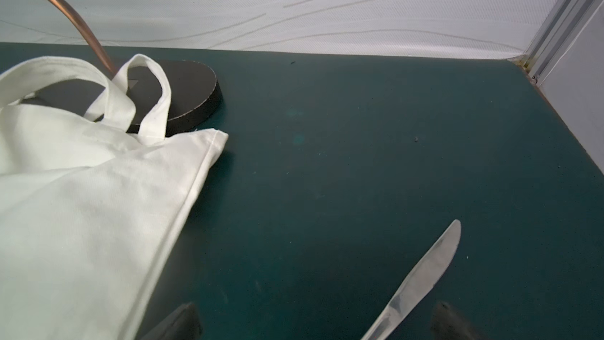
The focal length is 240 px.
### Is the gap between the fingertips and the knife seen at (417, 280) smaller than 80 mm?
No.

### How much further along its pointing direction must the tool tip go to reach the level of the pouch seen at (71, 213) in mm? Roughly is fine.
Approx. 74 mm.

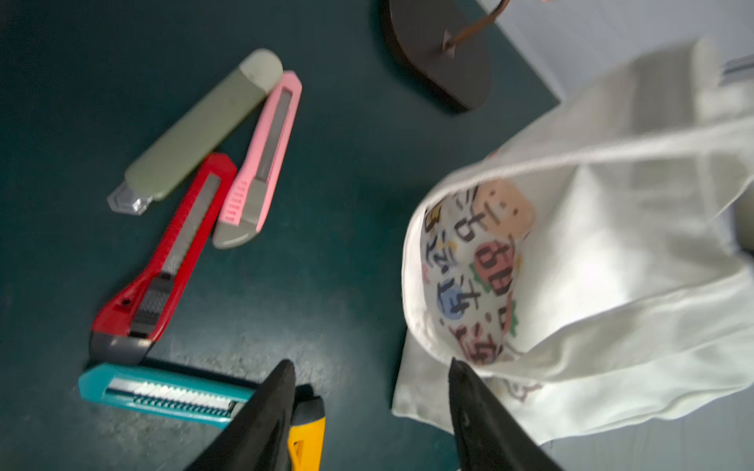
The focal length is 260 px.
### Is the gap between the fingertips and the slim pink plastic art knife seen at (266, 151) smaller than 400 mm?
Yes.

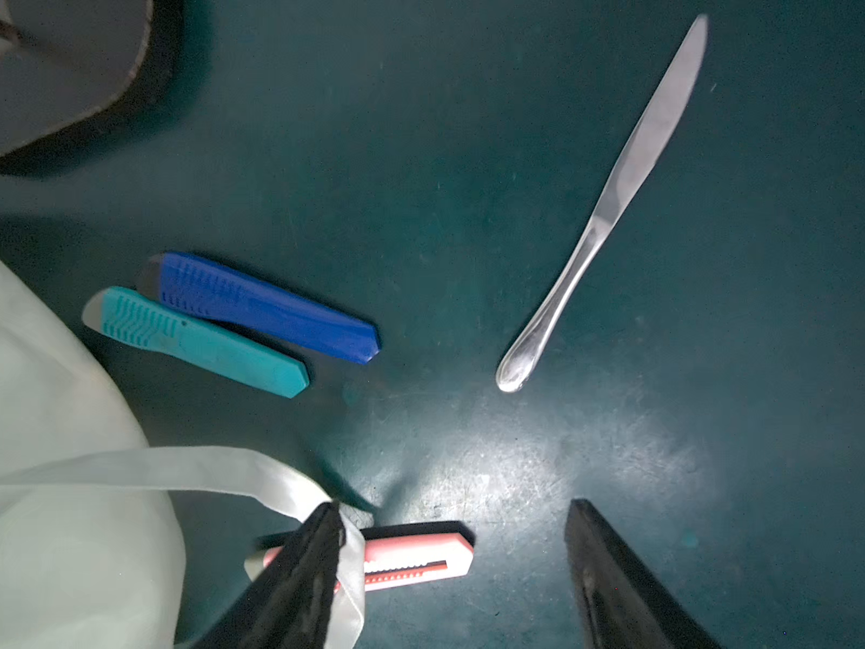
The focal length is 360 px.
### Is the gap between the fingertips and the steel table knife seen at (608, 202) smaller than 400 mm?
Yes.

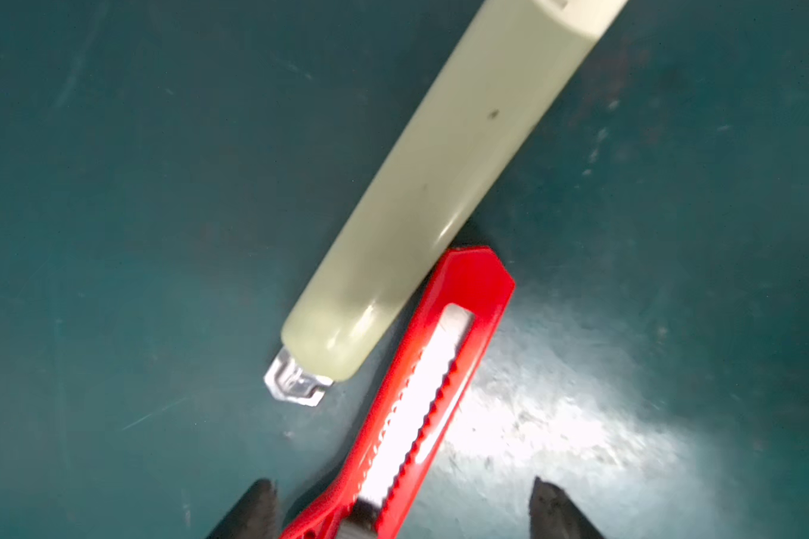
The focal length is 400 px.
### Is the gap between the fingertips and the knife smaller than 18 mm?
No.

